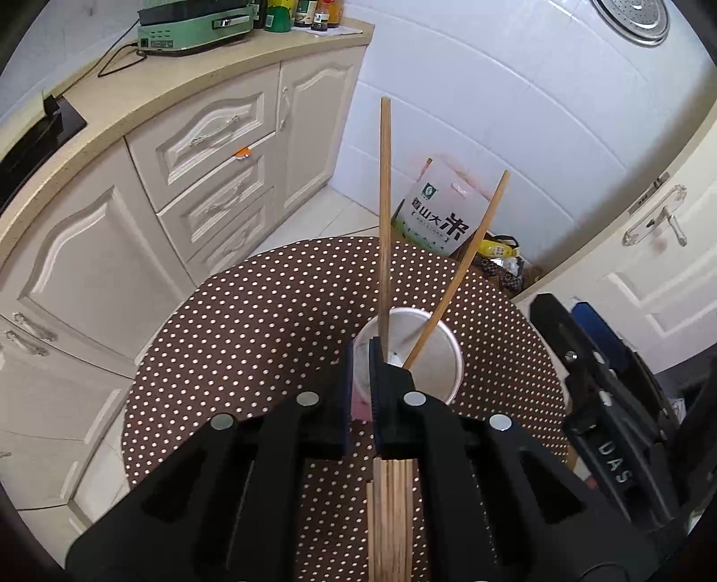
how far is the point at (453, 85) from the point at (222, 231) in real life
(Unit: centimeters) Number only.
83.9
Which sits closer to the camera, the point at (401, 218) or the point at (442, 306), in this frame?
point at (442, 306)
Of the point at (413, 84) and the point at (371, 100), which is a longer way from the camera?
point at (371, 100)
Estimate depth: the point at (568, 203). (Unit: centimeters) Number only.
72.2
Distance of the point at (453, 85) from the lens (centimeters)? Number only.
67.0
